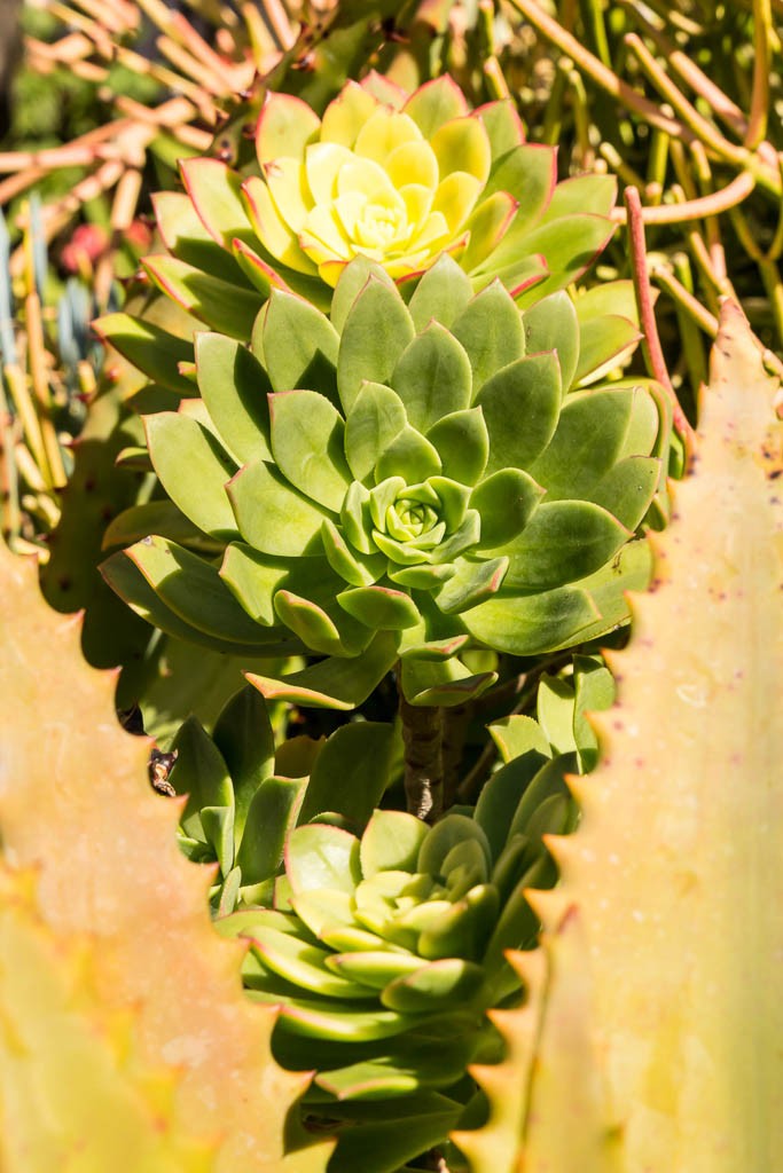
Q: Planning a pinch grasp on the lower succulent rosette seen at (399, 486): how wide is it in centimetres? A rough figure will do.
A: 18 centimetres
Q: How much distance separates the camera from the plant stem seen at (648, 309) in centimetres? A rough figure will do.
A: 57 centimetres
